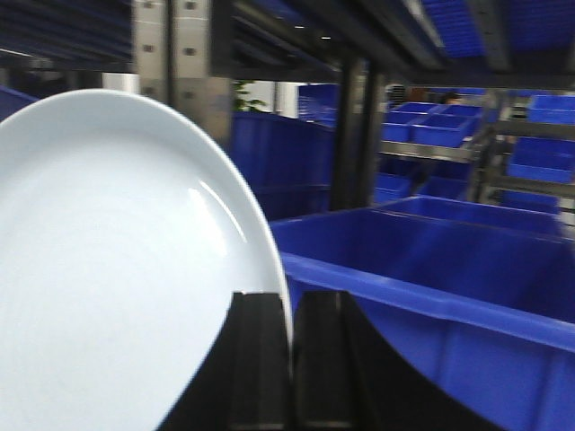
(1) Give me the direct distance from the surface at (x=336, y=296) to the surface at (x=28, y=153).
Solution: 17.2 cm.
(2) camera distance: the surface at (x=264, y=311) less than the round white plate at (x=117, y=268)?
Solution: Yes.
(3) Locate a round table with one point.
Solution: No round table in this image.
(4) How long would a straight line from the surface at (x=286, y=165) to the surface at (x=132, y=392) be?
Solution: 84.8 cm.
